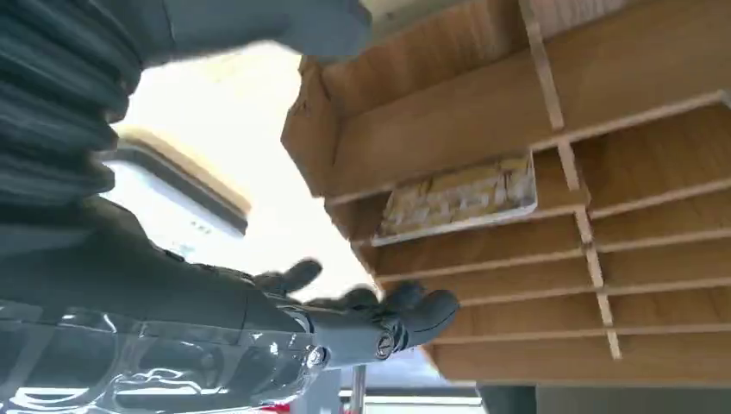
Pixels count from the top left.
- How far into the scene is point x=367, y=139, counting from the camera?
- approximately 17.8 centimetres
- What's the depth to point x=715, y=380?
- approximately 16.3 centimetres
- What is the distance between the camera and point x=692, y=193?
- approximately 12.6 centimetres
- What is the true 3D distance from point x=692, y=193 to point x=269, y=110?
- approximately 21.6 centimetres
